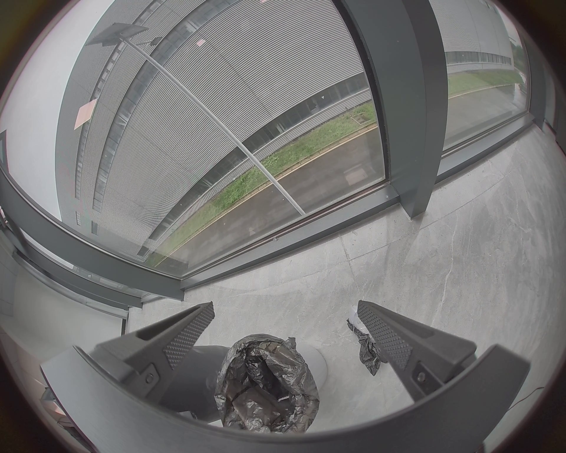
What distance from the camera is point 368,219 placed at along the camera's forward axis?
1.690ft

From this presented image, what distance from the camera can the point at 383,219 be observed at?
487 mm

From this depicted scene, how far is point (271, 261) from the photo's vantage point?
689 millimetres
